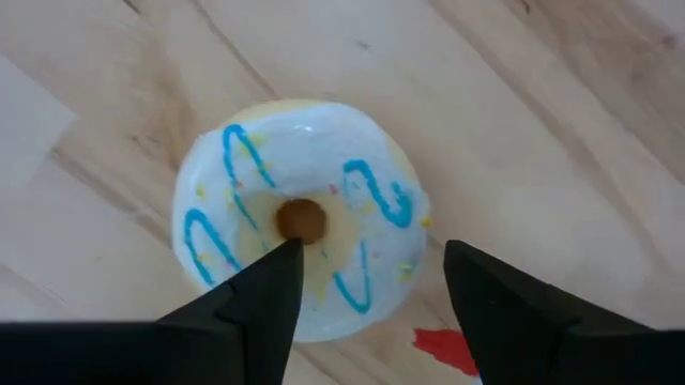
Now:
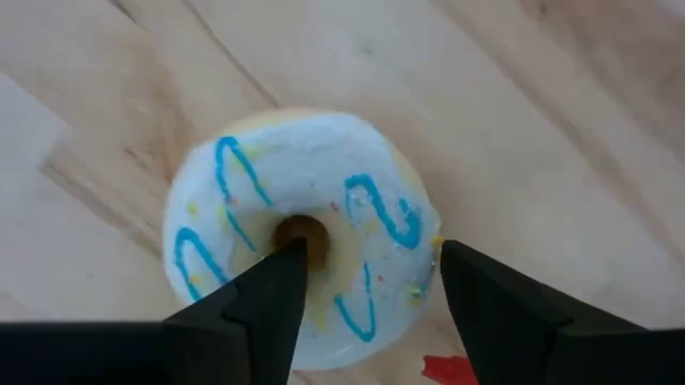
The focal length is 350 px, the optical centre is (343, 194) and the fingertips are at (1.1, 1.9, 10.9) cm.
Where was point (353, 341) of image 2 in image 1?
[350, 314]
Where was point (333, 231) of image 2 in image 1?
[331, 211]
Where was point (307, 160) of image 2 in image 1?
[309, 147]
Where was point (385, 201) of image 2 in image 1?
[380, 184]
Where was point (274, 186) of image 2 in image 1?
[278, 170]
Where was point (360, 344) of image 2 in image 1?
[356, 316]
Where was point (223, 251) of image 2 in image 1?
[229, 231]
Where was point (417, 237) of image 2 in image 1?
[409, 218]
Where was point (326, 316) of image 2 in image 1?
[326, 290]
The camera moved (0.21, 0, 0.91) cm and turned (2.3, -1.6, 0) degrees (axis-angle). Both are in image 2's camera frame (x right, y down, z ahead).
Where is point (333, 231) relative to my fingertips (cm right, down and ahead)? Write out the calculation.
Same point in image 1: (331, 211)
Lens distortion: small
Without the rotation = (331, 211) rotated by (-2.3, 1.6, 0) degrees = (341, 225)
Parallax in x = 341 - 333 = 8 px, too small to triangulate
Depth by eye: about 9.9 cm
Right of the camera = (x - centre x) * depth / focal length = (333 - 343) * 9.9 / 350 = -0.3 cm
Down from the camera = (y - centre y) * depth / focal length = (231 - 194) * 9.9 / 350 = 1.0 cm
From the fingertips = (right, down, depth) - fingertips = (-0.3, 1.0, 9.9) - (1.1, 1.9, 10.9) = (-1.4, -0.9, -1.0) cm
Between the fingers? maybe
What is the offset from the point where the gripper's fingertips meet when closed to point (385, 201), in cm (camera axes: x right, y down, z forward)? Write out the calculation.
Same point in image 1: (380, 184)
Lens distortion: small
Without the rotation = (380, 184) rotated by (-2.3, 1.6, 0) degrees = (390, 198)
Parallax in x = 390 - 385 = 5 px, too small to triangulate
Depth by eye: about 9.5 cm
Right of the camera = (x - centre x) * depth / focal length = (385 - 343) * 9.5 / 350 = 1.1 cm
Down from the camera = (y - centre y) * depth / focal length = (201 - 194) * 9.5 / 350 = 0.2 cm
From the fingertips = (right, down, depth) - fingertips = (1.1, 0.2, 9.5) - (1.1, 1.9, 10.9) = (0.0, -1.7, -1.4) cm
Between the fingers? no
